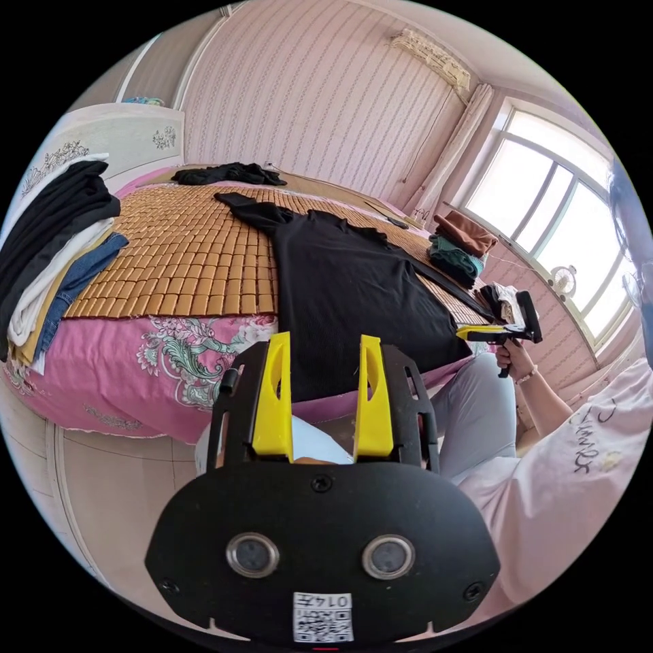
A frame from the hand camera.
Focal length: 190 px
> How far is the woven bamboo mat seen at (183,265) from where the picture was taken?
0.271 meters from the camera.
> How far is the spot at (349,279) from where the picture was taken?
0.401 meters from the camera.
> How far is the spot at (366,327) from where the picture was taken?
0.324 meters from the camera.
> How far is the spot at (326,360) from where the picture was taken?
0.266 meters from the camera.
